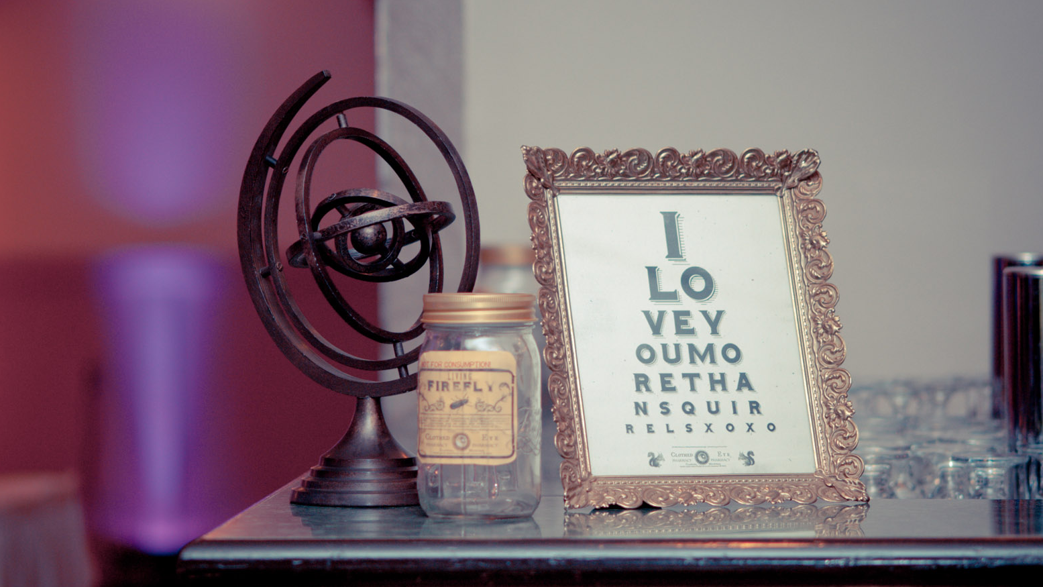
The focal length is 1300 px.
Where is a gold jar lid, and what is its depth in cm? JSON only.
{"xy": [477, 308], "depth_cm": 93.5}
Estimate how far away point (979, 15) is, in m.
1.666
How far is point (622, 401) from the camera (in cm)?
101.1
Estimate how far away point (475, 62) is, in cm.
171.6
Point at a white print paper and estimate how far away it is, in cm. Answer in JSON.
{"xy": [685, 335], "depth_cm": 102.8}
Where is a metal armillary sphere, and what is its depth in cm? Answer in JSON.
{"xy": [357, 257], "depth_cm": 110.7}
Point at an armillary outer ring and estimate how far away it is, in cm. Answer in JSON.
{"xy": [271, 262], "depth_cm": 103.6}
